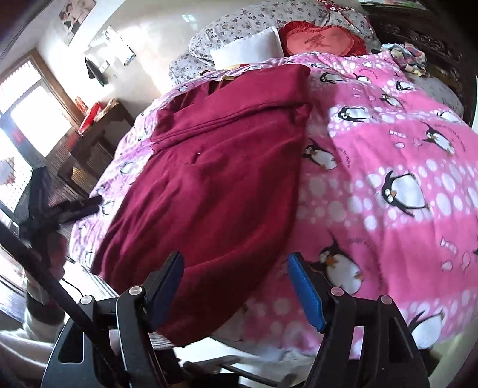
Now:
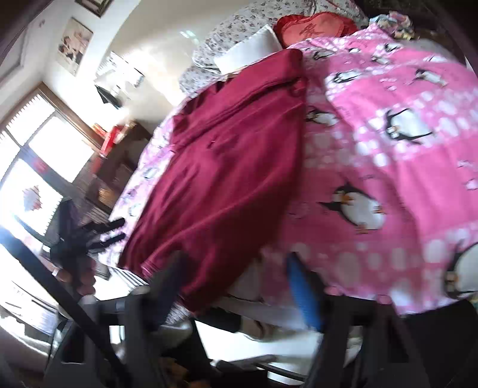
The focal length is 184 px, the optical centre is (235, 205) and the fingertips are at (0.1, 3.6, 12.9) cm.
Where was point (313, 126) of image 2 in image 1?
[310, 167]
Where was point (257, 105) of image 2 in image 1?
[252, 123]
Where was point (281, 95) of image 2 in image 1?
[281, 120]
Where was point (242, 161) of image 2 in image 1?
[230, 194]
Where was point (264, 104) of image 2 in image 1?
[260, 126]
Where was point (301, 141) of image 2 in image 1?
[296, 185]
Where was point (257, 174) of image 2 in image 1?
[247, 216]
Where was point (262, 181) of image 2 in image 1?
[253, 231]
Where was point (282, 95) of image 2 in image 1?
[281, 120]
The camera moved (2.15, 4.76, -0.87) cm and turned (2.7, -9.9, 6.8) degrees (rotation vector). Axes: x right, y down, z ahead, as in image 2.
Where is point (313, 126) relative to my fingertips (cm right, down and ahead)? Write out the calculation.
Same point in image 1: (310, 167)
Lens distortion: too large to triangulate
Depth: about 19.7 cm
Right of the camera: about 9.5 cm
Down from the camera: about -9.7 cm
Offset = (right, down, depth) - fingertips = (9.5, -9.7, 19.7) - (0.1, 3.6, 12.9) = (9.4, -13.3, 6.8) cm
Between the fingers? no
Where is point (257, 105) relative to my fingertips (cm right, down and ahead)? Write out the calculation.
Same point in image 1: (252, 123)
Lens distortion: too large to triangulate
Depth: about 27.3 cm
Right of the camera: about 3.6 cm
Down from the camera: about -16.7 cm
Offset = (right, down, depth) - fingertips = (3.6, -16.7, 27.3) - (0.1, 3.6, 12.9) = (3.5, -20.3, 14.4) cm
Between the fingers? no
